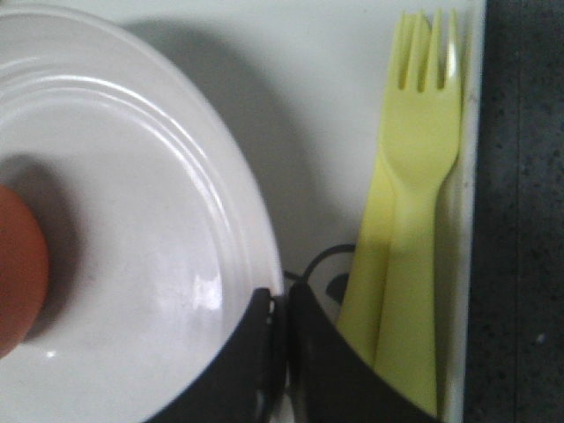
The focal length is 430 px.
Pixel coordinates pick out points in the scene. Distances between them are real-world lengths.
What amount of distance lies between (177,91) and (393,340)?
0.338 feet

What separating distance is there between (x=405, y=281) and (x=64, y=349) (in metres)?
0.126

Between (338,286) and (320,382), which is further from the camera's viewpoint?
(338,286)

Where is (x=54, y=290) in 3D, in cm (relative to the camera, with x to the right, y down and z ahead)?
(-8.5, 3.4, 16.5)

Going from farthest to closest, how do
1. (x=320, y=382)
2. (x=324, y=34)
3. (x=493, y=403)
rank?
(x=324, y=34) → (x=493, y=403) → (x=320, y=382)

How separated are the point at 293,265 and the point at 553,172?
0.088m

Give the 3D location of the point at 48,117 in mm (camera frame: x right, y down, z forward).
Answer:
(-87, -32, 166)

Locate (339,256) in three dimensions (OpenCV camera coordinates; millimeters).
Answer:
(21, 19, 149)

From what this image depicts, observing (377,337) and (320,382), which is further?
(377,337)

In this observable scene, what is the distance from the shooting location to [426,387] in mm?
127

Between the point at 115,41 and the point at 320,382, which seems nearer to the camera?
the point at 320,382

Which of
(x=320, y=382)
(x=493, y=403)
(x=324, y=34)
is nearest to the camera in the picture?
(x=320, y=382)

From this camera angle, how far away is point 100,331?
0.160m

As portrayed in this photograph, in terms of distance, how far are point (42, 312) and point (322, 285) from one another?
0.106 meters

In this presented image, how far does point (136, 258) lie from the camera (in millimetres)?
157

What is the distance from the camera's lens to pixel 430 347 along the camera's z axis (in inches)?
5.04

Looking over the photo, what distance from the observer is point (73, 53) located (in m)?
0.150

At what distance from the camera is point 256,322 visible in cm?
9.3

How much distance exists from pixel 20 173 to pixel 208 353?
0.101 metres

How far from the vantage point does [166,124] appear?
15.1 centimetres

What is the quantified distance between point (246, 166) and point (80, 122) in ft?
0.230

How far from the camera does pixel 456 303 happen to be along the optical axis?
0.126 metres

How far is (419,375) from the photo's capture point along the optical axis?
5.04 inches
